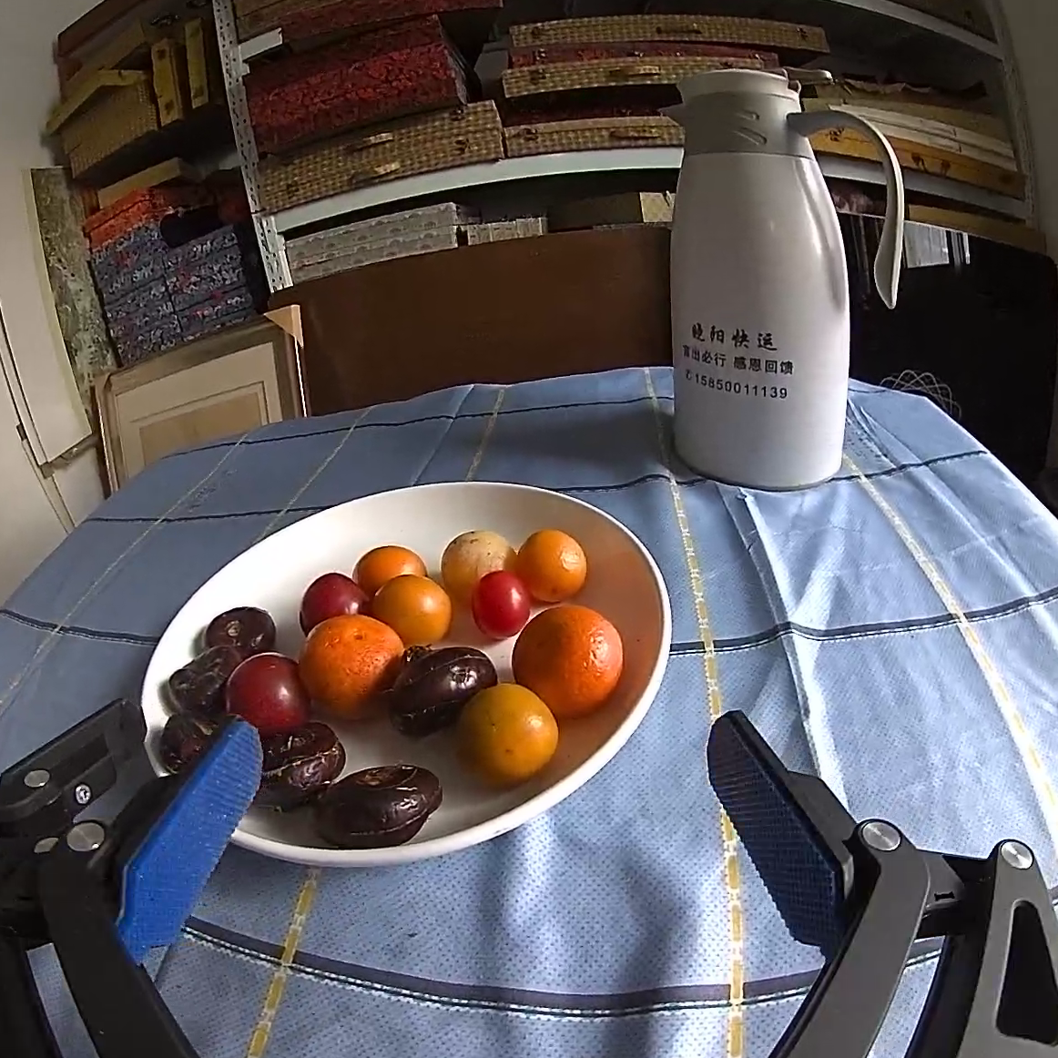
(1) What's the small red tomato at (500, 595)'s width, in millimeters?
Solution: 27mm.
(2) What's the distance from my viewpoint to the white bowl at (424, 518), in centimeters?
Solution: 35.8cm.
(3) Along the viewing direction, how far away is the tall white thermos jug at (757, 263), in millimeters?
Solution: 288mm.
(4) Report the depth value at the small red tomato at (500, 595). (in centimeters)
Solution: 26.2cm.
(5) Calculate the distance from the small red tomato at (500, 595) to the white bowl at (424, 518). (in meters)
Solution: 0.115m.
